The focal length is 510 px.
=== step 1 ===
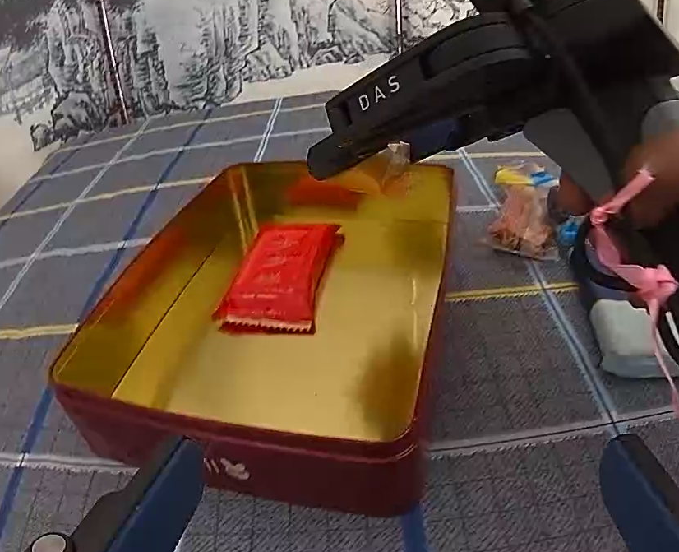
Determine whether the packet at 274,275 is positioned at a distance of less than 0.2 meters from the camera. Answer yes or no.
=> no
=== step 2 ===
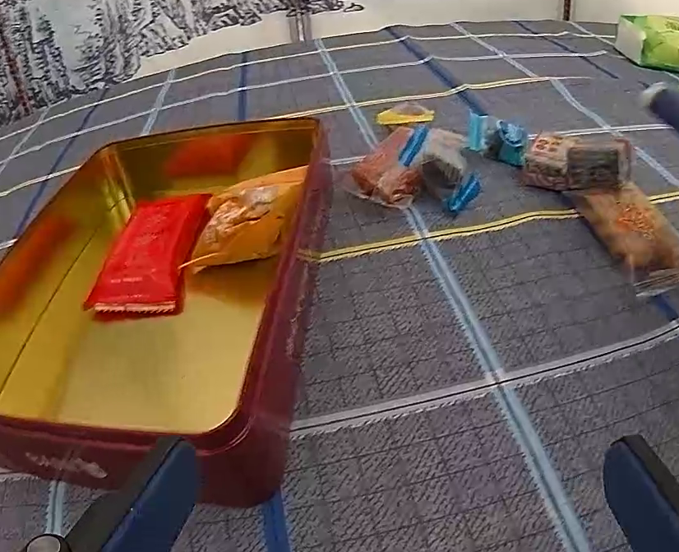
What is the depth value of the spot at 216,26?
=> 0.745 meters
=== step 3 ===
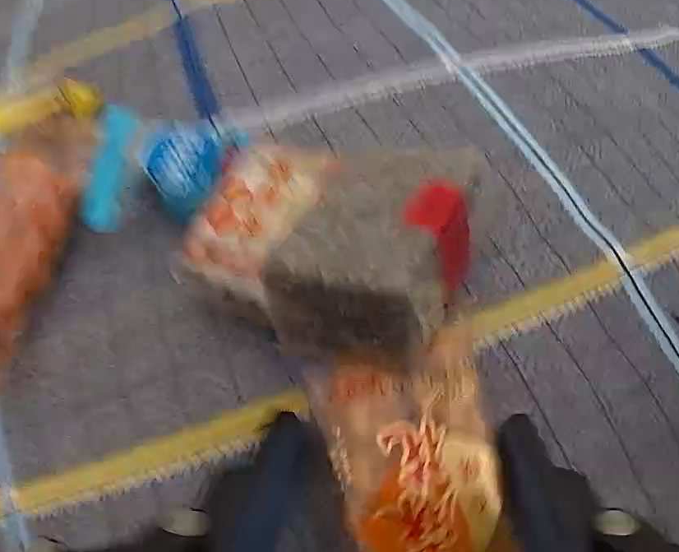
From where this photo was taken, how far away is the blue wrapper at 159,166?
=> 0.144 meters
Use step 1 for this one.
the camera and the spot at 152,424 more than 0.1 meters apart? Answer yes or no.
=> yes
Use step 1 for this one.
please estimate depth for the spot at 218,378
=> 0.268 meters
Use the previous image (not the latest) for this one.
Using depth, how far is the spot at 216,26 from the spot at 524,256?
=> 0.694 meters
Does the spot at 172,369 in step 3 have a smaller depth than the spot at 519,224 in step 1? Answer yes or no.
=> yes
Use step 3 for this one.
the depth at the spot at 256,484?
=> 0.089 meters
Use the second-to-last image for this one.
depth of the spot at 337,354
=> 0.234 meters
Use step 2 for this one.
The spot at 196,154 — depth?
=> 0.347 meters
